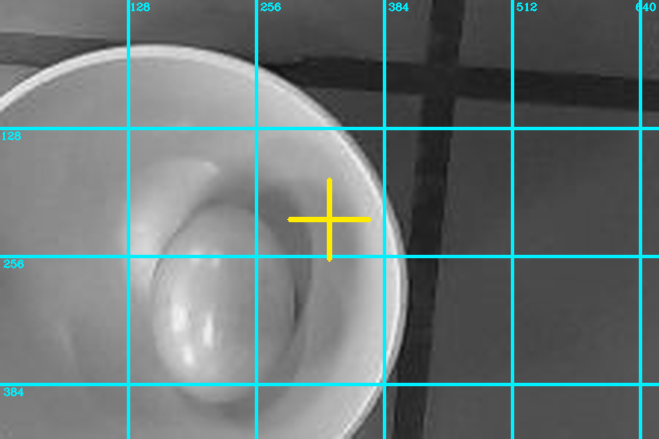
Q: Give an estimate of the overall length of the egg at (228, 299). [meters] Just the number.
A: 0.060
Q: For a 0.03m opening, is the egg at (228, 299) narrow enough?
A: Nope
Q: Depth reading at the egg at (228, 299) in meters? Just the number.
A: 0.397
